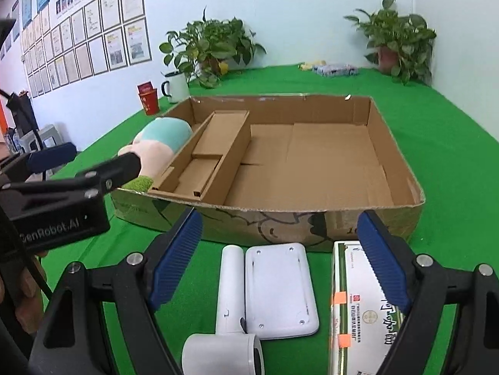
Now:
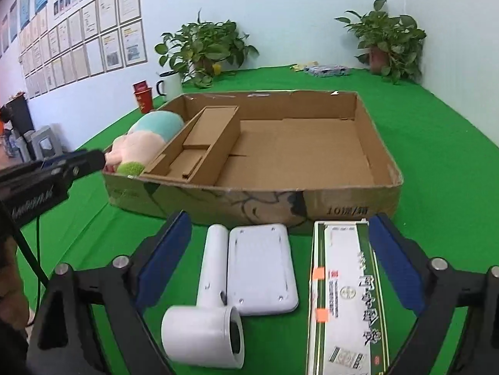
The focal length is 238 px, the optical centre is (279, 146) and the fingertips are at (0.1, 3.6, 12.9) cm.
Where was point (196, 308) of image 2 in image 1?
[217, 336]
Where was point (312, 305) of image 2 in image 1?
[335, 331]
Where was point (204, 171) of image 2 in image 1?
[216, 185]
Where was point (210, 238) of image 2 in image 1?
[226, 260]
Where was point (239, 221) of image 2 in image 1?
[256, 240]
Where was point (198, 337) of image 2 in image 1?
[221, 367]
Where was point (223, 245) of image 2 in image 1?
[240, 268]
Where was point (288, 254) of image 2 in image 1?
[307, 275]
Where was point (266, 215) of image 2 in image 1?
[284, 235]
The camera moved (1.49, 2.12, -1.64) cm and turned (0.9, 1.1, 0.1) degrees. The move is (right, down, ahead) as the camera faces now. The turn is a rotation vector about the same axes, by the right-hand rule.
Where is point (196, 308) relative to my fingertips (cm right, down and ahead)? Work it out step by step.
In image 1: (217, 336)
Lens distortion: too large to triangulate
Estimated depth ≈ 14.2 cm
Right of the camera ≈ -6.4 cm
Down from the camera ≈ 12.4 cm
Offset = (right, down, depth) − fingertips = (-6.4, 12.4, 14.2) − (0.1, 3.6, 12.9) = (-6.5, 8.8, 1.3) cm
Would the fingertips close on that exact spot? no
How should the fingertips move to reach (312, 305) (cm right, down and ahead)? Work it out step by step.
In image 1: (335, 331)
Lens distortion: too large to triangulate
Estimated depth ≈ 15.7 cm
Right of the camera ≈ 2.6 cm
Down from the camera ≈ 12.7 cm
Offset = (right, down, depth) − fingertips = (2.6, 12.7, 15.7) − (0.1, 3.6, 12.9) = (2.5, 9.1, 2.8) cm
Would the fingertips close on that exact spot? no
